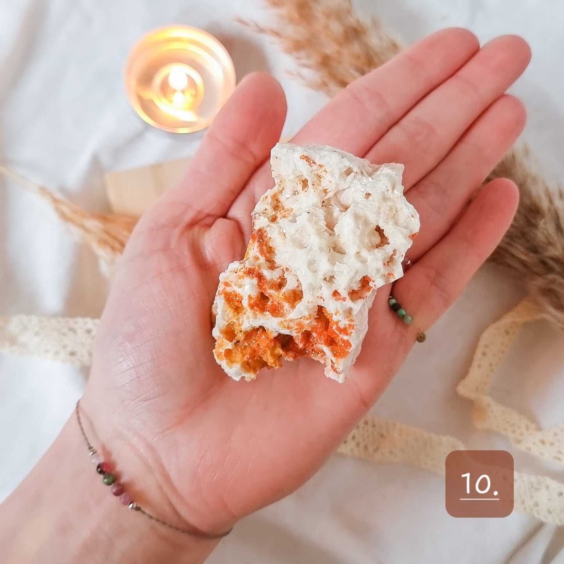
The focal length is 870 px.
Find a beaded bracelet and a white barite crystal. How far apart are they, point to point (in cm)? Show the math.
Beaded bracelet: at (125, 494), depth ~ 25.6 cm
White barite crystal: at (312, 262), depth ~ 23.0 cm
Difference in the image plane ~ 8.7 cm
Depth difference = 25.6 - 23.0 = 2.6 cm
Total distance = sqrt(difference in the image plane**2 + depth difference**2) = sqrt(8.7**2 + 2.6**2) = 9.1 cm
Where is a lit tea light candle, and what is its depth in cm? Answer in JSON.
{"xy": [179, 78], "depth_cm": 31.5}
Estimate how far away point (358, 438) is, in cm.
29.7
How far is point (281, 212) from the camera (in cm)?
24.1
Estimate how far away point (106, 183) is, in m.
0.31
